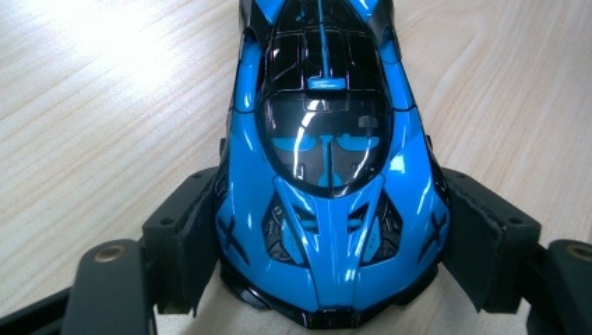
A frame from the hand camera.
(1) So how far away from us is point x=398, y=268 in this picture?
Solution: About 7.3cm
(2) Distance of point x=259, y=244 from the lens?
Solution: About 7.4cm
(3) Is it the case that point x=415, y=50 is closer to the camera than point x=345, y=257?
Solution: No
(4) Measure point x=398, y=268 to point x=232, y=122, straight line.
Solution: About 5.9cm
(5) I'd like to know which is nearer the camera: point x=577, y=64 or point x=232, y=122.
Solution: Point x=232, y=122
